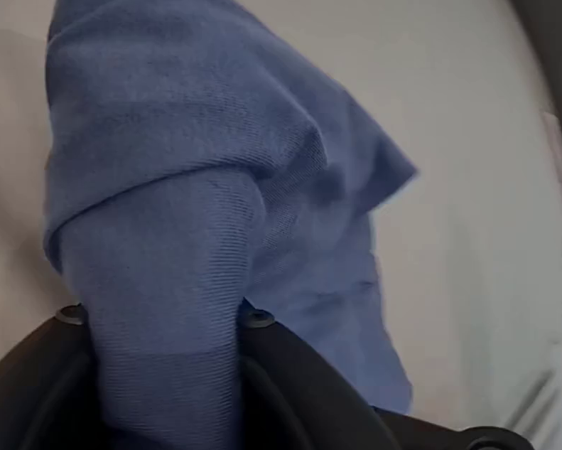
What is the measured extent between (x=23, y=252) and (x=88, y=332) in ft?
0.291

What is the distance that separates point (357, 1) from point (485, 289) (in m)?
0.357

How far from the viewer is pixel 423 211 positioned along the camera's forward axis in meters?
0.371

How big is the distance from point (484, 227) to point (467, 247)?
6.7cm

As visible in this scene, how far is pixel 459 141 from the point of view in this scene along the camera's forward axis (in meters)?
0.464

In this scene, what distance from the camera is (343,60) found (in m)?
0.324

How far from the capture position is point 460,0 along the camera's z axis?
25.52 inches

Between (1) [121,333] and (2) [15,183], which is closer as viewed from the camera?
(1) [121,333]

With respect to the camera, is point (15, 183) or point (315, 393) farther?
point (15, 183)

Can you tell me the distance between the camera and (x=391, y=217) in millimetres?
332

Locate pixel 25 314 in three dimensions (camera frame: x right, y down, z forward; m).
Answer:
(-0.101, 0.043, 0.144)

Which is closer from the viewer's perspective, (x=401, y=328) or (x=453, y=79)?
(x=401, y=328)

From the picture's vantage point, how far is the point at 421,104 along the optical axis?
0.410 meters

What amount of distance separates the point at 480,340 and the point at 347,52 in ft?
1.150

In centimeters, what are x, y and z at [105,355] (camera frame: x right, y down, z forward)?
(-3.6, 3.1, 8.3)

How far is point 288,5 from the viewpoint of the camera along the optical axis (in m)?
0.288

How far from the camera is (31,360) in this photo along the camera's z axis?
2.78 inches

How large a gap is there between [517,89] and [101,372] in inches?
37.19

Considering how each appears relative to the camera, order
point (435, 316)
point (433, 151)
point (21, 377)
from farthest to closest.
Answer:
point (433, 151), point (435, 316), point (21, 377)

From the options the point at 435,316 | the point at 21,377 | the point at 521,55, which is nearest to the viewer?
the point at 21,377

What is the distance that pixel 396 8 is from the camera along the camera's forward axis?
0.428 meters

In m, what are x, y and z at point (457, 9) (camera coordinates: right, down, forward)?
(0.333, -0.345, 0.611)

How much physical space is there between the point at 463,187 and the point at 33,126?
43.8 centimetres
